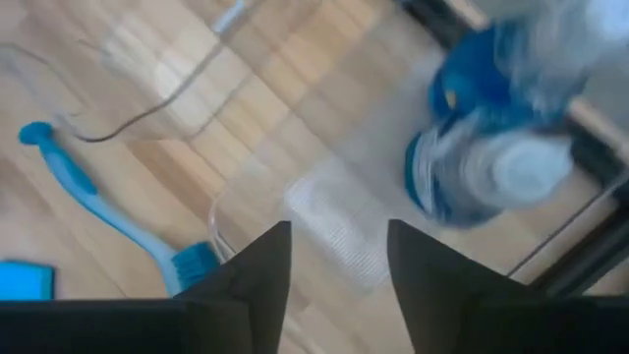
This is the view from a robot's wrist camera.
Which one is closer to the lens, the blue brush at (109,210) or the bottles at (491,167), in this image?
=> bottles
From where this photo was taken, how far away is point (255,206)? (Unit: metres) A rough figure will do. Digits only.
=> 0.30
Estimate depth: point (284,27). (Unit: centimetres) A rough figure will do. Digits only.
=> 29
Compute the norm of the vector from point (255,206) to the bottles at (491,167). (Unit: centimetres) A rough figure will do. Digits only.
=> 22
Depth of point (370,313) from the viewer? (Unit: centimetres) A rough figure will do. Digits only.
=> 29
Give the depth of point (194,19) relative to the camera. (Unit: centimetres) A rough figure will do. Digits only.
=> 31
